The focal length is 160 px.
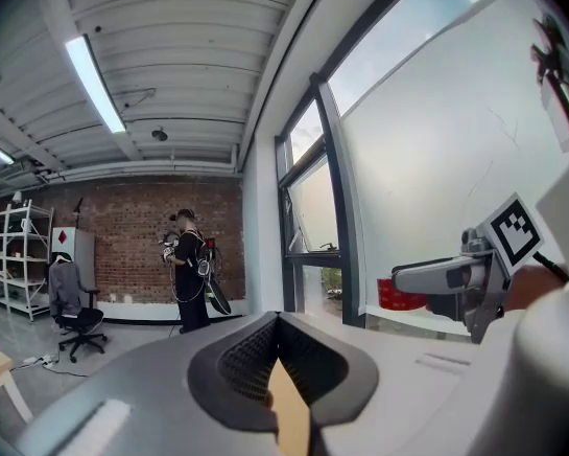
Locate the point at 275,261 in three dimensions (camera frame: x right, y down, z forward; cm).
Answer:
(-9.9, 36.4, 165.6)

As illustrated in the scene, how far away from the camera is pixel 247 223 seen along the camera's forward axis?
7.368 ft

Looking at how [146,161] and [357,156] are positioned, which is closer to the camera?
[357,156]

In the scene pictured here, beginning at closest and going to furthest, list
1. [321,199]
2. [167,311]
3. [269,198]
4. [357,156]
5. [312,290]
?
[357,156]
[321,199]
[312,290]
[269,198]
[167,311]

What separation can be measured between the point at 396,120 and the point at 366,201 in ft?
1.503

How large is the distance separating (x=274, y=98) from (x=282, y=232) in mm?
1404

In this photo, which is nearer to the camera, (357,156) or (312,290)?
(357,156)

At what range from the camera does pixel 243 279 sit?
2.588 metres

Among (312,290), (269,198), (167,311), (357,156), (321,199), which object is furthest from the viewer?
(167,311)

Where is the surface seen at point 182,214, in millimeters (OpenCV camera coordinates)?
(-1139, -154, 1559)

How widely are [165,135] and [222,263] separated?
202.9 centimetres

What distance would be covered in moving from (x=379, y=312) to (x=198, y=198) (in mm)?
2827

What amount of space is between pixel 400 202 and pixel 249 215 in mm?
1860

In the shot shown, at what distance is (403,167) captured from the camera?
2.069 ft

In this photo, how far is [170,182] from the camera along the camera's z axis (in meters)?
2.309

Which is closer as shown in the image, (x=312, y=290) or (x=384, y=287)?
(x=384, y=287)

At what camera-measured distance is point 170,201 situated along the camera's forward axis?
2.275 m

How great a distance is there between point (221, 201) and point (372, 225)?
2.457 meters

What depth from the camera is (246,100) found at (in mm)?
1580

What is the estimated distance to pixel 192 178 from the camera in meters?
2.482

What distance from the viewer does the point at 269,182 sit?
70.26 inches

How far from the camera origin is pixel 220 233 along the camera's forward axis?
100.13 inches

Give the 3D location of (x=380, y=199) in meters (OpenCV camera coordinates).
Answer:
(0.509, -0.154, 0.765)
